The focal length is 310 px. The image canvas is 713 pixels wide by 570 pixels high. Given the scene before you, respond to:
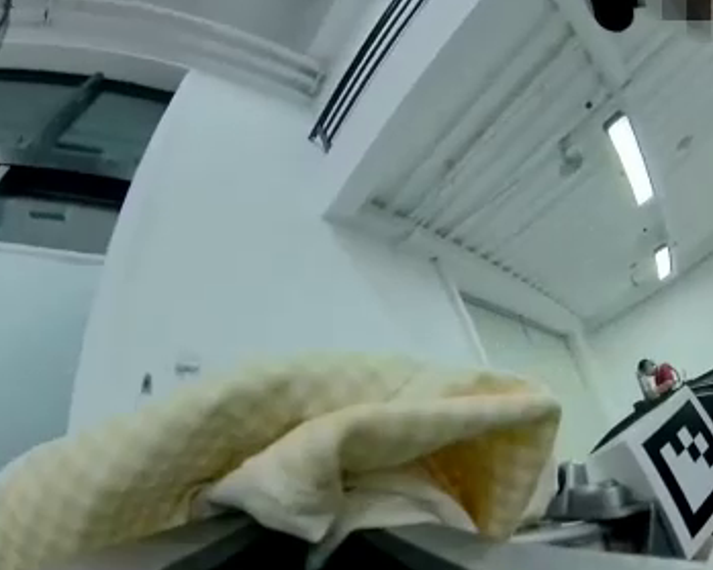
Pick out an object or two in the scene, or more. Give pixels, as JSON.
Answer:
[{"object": "cloth", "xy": [280, 458]}]

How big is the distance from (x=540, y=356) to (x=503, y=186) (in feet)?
7.255

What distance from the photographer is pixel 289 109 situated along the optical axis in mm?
3179

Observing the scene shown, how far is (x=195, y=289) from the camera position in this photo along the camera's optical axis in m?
1.168

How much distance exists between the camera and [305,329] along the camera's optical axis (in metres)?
1.380

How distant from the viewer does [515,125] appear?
83.06 inches

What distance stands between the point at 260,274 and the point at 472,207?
6.575 feet

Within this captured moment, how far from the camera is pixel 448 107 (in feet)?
6.376

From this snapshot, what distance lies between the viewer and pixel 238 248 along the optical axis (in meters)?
1.457

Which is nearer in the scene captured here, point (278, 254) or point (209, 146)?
point (278, 254)

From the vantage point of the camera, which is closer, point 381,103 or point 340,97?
point 381,103

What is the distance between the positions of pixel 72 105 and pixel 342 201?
2561 millimetres

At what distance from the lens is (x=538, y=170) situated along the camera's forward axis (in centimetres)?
245.7

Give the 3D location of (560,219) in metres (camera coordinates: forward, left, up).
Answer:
(2.993, -2.080, 0.726)

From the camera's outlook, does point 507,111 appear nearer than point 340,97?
Yes

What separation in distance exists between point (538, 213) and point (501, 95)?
1343 mm

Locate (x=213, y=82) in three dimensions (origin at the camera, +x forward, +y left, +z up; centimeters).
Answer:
(272.0, 132.7, 209.8)

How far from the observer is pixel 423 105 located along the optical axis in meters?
1.668
